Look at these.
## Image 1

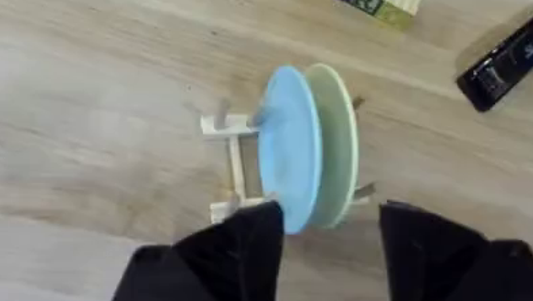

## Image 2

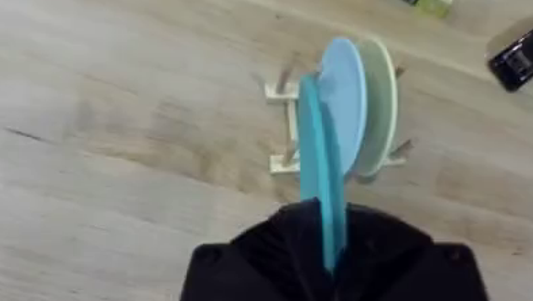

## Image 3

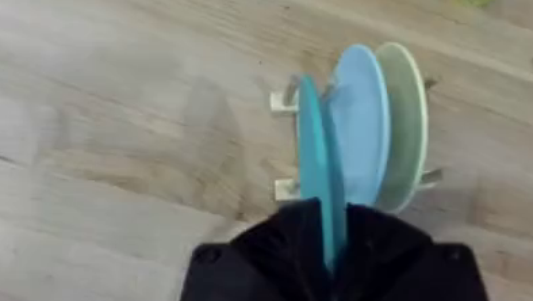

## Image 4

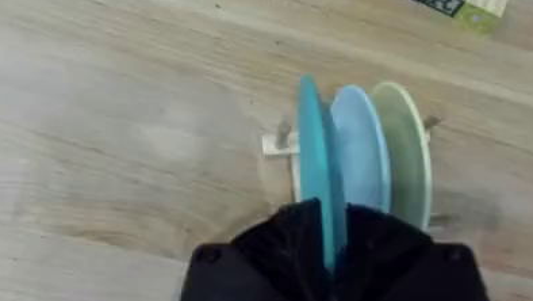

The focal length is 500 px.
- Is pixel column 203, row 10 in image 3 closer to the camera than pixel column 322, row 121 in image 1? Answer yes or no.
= no
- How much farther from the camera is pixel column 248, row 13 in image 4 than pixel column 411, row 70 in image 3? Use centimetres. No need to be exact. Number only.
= 10
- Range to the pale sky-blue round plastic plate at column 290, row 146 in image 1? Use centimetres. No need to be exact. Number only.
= 34
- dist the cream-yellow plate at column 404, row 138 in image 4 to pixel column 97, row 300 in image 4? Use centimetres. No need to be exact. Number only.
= 24
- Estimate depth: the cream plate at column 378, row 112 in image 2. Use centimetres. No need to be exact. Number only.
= 37
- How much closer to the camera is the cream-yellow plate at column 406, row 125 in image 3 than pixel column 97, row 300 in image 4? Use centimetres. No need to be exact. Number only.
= 5
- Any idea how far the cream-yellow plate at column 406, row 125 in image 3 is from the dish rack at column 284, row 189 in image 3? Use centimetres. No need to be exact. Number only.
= 11
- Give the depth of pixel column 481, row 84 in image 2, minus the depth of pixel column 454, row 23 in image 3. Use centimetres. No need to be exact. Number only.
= 7
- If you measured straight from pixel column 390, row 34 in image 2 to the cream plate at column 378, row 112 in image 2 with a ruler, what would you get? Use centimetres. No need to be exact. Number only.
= 16
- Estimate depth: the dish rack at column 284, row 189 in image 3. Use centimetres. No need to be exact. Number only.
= 37
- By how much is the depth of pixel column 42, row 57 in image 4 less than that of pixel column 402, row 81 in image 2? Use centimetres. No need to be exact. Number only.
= 10
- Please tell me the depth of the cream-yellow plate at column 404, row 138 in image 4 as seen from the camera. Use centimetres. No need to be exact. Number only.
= 27
